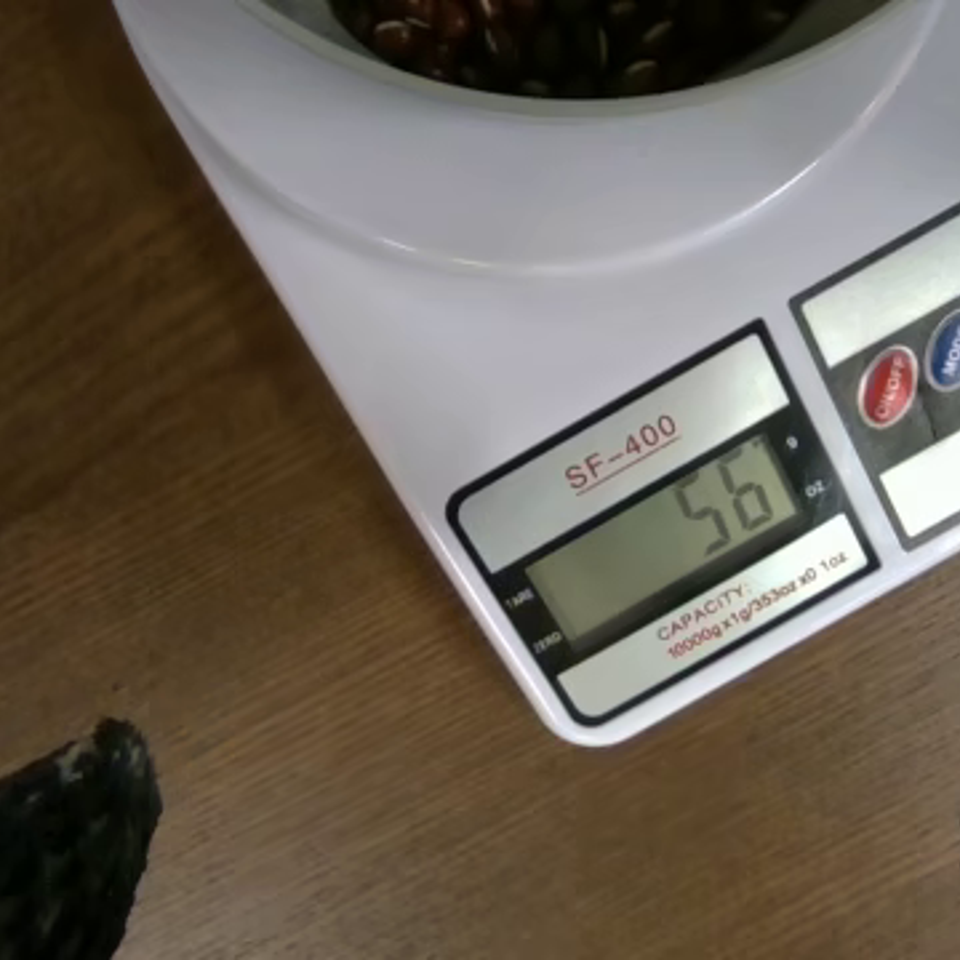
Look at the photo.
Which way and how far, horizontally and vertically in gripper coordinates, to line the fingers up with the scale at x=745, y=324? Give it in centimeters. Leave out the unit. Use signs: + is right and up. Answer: 3.1, 2.8
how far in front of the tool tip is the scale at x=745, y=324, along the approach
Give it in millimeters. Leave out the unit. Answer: 84
